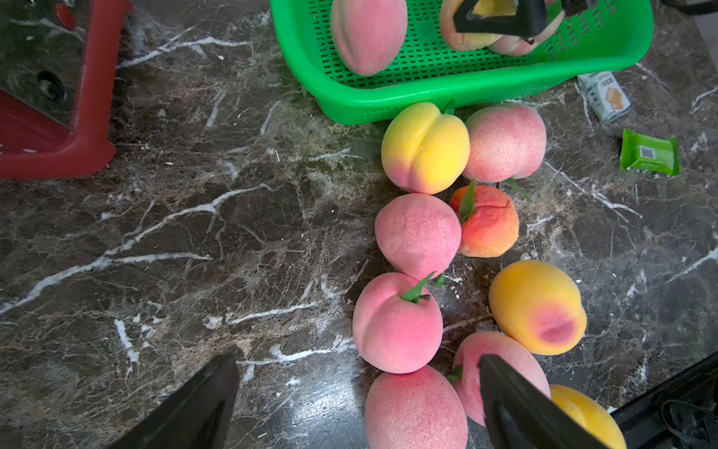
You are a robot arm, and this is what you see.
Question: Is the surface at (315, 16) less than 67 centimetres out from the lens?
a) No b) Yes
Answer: b) Yes

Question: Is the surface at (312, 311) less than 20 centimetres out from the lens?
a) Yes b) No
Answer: b) No

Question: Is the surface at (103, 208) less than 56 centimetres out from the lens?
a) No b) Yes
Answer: b) Yes

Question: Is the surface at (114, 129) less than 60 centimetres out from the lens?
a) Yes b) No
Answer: a) Yes

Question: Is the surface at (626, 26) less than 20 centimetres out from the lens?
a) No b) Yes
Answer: a) No

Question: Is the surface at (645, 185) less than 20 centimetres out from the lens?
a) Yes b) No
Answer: b) No

